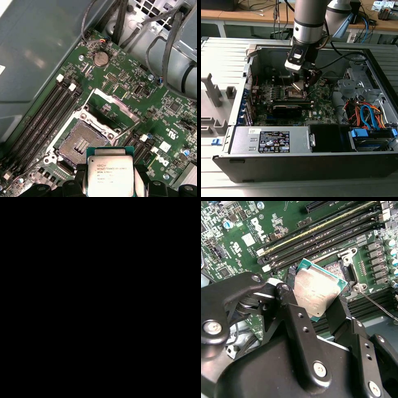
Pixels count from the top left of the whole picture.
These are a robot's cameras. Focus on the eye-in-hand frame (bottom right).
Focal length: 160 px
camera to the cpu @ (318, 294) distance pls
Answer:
145 mm.
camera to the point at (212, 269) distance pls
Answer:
220 mm.
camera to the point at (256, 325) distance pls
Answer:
266 mm.
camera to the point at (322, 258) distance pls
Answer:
210 mm.
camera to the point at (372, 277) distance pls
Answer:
224 mm.
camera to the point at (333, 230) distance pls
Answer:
192 mm.
